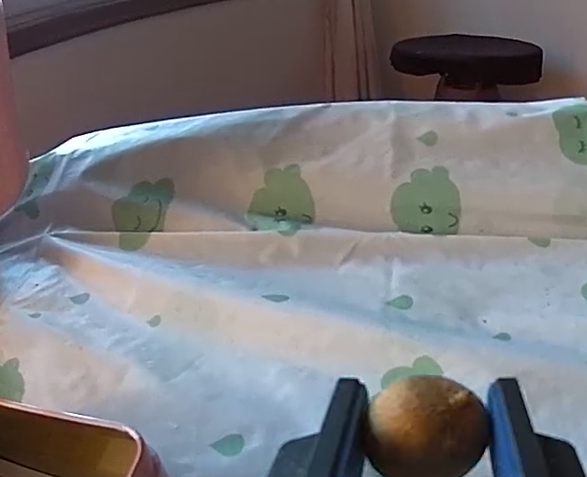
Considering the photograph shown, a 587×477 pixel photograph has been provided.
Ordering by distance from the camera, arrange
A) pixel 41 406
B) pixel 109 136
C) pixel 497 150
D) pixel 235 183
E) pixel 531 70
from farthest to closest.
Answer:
pixel 531 70, pixel 109 136, pixel 235 183, pixel 497 150, pixel 41 406

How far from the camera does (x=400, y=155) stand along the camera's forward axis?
34.3cm

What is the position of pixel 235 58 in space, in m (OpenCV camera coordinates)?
(-0.213, -0.597, 1.755)

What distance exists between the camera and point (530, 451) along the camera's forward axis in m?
0.08

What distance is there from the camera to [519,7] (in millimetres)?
2077

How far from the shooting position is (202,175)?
365mm

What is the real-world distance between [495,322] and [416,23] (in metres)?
2.35

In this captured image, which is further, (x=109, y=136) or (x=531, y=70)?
(x=531, y=70)

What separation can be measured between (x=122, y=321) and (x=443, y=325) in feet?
0.56

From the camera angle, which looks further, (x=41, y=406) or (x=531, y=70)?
(x=531, y=70)

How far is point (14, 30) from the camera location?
103.7 cm

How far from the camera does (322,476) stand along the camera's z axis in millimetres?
83

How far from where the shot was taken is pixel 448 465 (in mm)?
97

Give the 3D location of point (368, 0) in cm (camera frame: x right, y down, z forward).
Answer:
(27.5, -101.1, 214.1)

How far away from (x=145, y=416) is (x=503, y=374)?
154mm

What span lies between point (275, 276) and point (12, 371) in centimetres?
15.6

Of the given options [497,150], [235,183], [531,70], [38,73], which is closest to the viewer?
[497,150]

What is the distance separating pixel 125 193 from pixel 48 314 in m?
0.10

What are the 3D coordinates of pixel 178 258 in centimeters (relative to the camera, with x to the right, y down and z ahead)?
(-7.0, 1.1, 32.3)

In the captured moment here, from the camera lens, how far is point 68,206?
0.37 m

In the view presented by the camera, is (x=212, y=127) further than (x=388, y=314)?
Yes

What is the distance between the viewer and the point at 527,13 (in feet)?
6.78

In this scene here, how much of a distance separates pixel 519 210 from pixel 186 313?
206 millimetres
